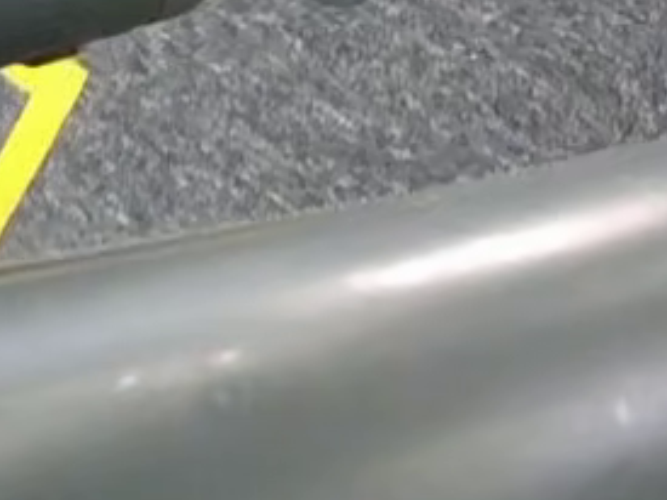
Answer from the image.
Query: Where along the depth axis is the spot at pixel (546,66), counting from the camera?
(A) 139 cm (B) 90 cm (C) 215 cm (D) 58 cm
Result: D
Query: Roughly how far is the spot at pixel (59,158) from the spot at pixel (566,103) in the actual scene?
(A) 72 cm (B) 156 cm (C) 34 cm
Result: C
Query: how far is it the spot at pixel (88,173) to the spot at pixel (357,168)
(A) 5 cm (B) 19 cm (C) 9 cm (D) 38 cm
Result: B
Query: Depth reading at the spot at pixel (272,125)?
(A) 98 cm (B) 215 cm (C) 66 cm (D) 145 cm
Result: C
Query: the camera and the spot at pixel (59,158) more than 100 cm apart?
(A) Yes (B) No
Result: B
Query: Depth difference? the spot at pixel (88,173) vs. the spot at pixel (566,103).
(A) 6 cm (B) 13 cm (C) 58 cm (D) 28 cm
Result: B
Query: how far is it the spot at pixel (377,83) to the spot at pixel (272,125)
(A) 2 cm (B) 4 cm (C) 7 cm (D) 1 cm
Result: C
